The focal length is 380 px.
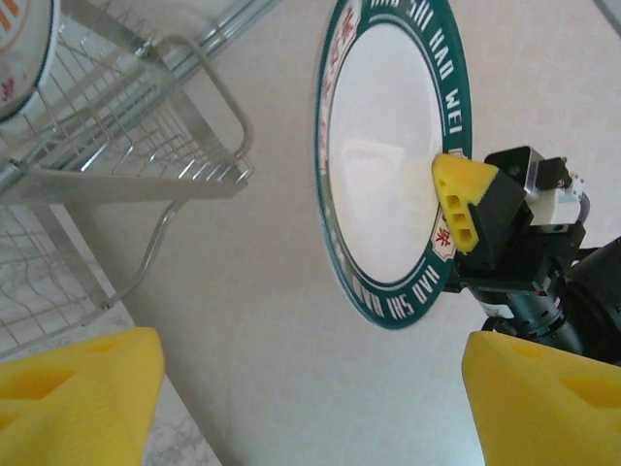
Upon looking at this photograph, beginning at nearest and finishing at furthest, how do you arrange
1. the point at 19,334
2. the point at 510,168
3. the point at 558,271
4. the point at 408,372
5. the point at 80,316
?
1. the point at 558,271
2. the point at 510,168
3. the point at 19,334
4. the point at 80,316
5. the point at 408,372

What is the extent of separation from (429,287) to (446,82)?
12.9 cm

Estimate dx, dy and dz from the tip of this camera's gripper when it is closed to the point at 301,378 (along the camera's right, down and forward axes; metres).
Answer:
(-0.016, 0.242, 0.606)

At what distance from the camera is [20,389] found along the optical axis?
70 mm

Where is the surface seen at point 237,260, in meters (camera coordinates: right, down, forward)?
(-0.136, 0.055, 0.716)

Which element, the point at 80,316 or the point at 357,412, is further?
the point at 357,412

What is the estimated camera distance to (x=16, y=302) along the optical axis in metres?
0.52

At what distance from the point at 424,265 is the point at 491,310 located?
0.09 m

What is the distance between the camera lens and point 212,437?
0.73 meters

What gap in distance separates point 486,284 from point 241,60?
61.3 centimetres

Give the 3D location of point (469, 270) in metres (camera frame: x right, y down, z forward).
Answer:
(0.111, 0.027, 0.263)

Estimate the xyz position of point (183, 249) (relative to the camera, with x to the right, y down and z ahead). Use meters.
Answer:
(-0.244, 0.036, 0.738)

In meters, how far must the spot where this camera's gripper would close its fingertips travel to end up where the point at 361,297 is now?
0.07

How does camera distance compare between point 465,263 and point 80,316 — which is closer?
point 465,263

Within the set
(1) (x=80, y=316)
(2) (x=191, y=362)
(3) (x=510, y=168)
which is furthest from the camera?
(2) (x=191, y=362)

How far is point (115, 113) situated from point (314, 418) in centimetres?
66.6

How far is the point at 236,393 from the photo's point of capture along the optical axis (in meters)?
0.73

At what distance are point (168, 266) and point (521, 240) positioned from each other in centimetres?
65.2

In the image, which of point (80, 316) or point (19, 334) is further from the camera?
point (80, 316)

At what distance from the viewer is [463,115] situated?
0.25 meters

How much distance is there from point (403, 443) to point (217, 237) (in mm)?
501

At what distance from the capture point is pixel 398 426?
668 millimetres

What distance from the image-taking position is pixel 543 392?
0.210ft

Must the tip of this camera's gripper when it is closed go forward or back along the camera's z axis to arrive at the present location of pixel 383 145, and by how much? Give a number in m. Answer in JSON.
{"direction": "forward", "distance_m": 0.110}

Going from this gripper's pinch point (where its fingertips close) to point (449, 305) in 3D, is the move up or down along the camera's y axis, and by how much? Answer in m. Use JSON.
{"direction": "down", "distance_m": 0.095}

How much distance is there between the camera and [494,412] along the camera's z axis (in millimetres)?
80

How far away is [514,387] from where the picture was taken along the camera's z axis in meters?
0.07
